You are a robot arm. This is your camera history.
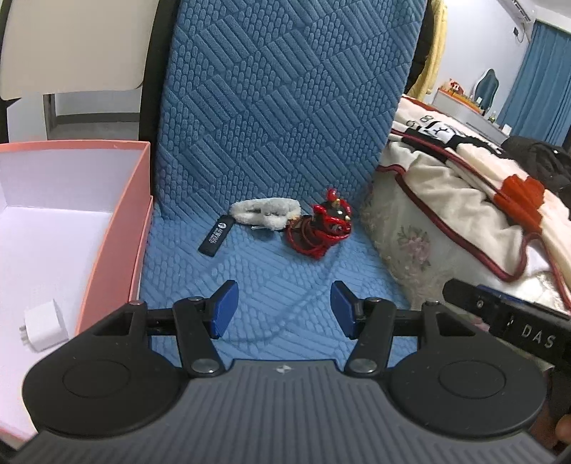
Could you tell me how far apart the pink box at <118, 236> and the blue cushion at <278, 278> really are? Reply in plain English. A straight line from the pink box at <118, 236> to the blue cushion at <278, 278> would be 20.5cm long.
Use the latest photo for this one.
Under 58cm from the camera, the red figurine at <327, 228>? Yes.
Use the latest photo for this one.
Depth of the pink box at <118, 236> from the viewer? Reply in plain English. The pink box at <118, 236> is at a depth of 19.3cm.
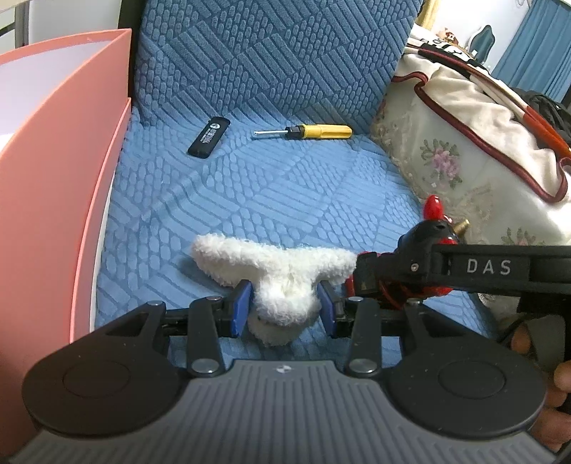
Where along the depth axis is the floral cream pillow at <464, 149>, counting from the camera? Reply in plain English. The range from the camera to the floral cream pillow at <464, 149> is 27.4cm.
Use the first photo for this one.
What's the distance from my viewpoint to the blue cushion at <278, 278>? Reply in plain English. By my estimate, the blue cushion at <278, 278> is 34.2cm from the camera.
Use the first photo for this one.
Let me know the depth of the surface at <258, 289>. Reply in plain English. From where the picture was taken, the surface at <258, 289> is about 32.1cm away.
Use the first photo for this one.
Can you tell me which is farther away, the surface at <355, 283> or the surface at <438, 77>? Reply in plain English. For the surface at <355, 283> versus the surface at <438, 77>, the deeper object is the surface at <438, 77>.
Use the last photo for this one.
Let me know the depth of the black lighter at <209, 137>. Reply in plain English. The distance from the camera to the black lighter at <209, 137> is 27.2cm.
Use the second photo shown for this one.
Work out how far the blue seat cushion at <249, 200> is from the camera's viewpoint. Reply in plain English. Along the camera's viewing axis, the blue seat cushion at <249, 200> is 23.9cm out.
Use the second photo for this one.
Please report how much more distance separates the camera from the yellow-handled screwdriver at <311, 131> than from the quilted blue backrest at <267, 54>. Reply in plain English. The range offset of the yellow-handled screwdriver at <311, 131> beyond the quilted blue backrest at <267, 54> is 6.2cm.
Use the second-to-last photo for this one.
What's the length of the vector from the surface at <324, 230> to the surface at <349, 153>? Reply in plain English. In the real scene, the surface at <324, 230> and the surface at <349, 153> are separated by 14.5cm, point to point.
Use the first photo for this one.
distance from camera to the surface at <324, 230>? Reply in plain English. The surface at <324, 230> is at a depth of 35.3cm.
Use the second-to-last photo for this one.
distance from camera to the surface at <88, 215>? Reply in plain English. Along the camera's viewing axis, the surface at <88, 215> is 32.3cm out.
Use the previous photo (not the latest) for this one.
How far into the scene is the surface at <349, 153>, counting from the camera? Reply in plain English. The camera is separated from the surface at <349, 153> by 41.4cm.
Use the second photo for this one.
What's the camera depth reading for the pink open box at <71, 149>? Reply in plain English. By my estimate, the pink open box at <71, 149> is 10.9cm from the camera.
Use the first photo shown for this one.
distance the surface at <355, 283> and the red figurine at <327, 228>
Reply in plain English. A straight line from the surface at <355, 283> to the red figurine at <327, 228> would be 9.2cm long.
